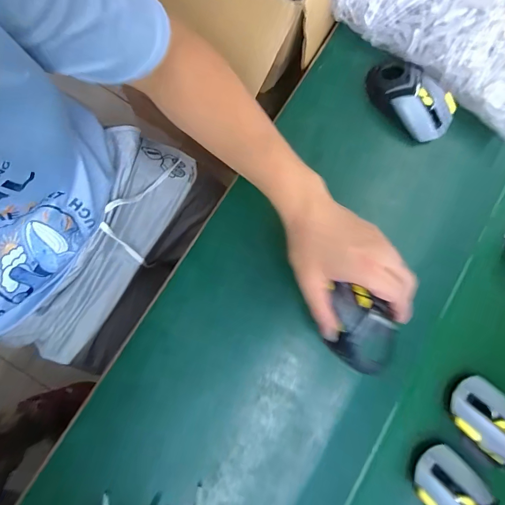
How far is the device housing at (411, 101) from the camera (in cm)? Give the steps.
Edges: (373, 66), (447, 130)
True size: about 12.3 cm
Size in the image = sqrt((447 - 373)^2 + (130 - 66)^2) = 98 px
Focal length: about 340 px
Distance = focal length * true size / size in the image = 340 * 12.3 / 98 = 42.7 cm
